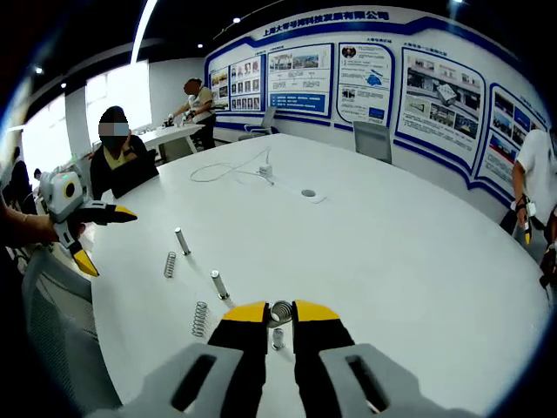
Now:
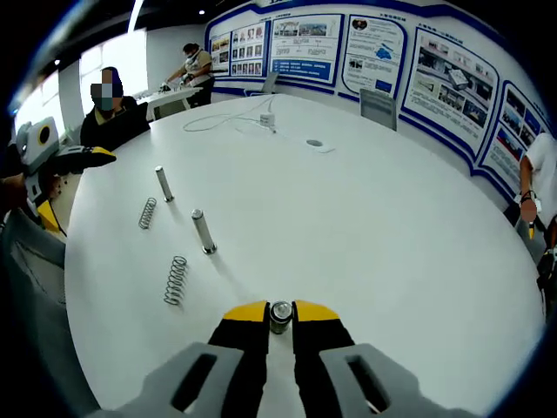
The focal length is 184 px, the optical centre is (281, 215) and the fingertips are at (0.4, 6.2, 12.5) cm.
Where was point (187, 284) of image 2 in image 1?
[208, 321]
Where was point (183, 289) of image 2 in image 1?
[205, 325]
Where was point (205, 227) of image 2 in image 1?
[221, 283]
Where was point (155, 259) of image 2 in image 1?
[180, 303]
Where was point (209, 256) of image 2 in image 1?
[223, 301]
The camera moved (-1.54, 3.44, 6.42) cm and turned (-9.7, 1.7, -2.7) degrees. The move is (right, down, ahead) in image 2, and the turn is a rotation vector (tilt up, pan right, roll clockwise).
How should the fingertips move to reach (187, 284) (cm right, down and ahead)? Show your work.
Same point in image 1: (208, 321)
Lens distortion: too large to triangulate
Depth ≈ 16.2 cm
Right of the camera ≈ -9.7 cm
Down from the camera ≈ 7.1 cm
Offset = (right, down, depth) - fingertips = (-9.7, 7.1, 16.2) - (0.4, 6.2, 12.5) = (-10.1, 0.9, 3.7) cm
Is that point where the fingertips would close? no
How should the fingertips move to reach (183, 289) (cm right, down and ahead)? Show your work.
Same point in image 1: (205, 325)
Lens distortion: too large to triangulate
Depth ≈ 15.6 cm
Right of the camera ≈ -10.0 cm
Down from the camera ≈ 7.5 cm
Offset = (right, down, depth) - fingertips = (-10.0, 7.5, 15.6) - (0.4, 6.2, 12.5) = (-10.4, 1.3, 3.1) cm
Is that point where the fingertips would close? no
